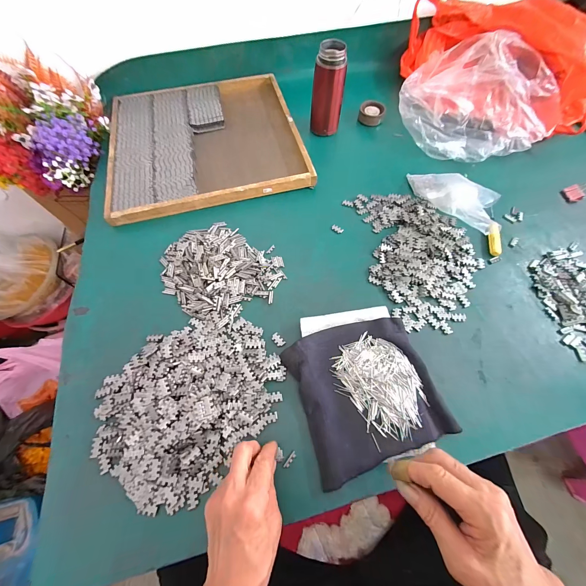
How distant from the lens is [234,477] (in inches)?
10.55

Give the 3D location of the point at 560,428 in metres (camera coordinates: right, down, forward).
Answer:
(0.355, 0.180, 0.351)

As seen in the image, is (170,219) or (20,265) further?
(20,265)

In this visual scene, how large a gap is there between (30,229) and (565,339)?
57.74 inches

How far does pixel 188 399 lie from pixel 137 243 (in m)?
0.34

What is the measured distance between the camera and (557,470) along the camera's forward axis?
0.85 meters

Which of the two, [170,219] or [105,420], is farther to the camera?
[170,219]

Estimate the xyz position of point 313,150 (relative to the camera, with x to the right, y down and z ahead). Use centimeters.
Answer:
(4.7, -32.1, 59.5)

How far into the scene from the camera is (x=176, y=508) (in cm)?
30.4

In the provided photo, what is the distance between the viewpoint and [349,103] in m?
0.68

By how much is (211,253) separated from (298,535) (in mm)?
480

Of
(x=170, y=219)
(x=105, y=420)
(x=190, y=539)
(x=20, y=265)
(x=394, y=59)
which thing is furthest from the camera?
(x=20, y=265)

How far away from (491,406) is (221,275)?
0.44m

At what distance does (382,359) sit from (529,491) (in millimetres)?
1017

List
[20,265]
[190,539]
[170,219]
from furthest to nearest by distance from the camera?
[20,265]
[170,219]
[190,539]

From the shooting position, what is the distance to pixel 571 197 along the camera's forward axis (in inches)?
20.36

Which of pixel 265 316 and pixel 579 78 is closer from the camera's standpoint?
pixel 265 316

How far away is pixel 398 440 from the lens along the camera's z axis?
0.33 metres

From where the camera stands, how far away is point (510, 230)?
48.5 cm

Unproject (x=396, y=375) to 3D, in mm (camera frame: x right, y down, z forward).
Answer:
(141, 112, 361)

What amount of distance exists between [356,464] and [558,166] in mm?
719

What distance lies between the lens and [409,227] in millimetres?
487

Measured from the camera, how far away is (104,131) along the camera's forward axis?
0.60 m
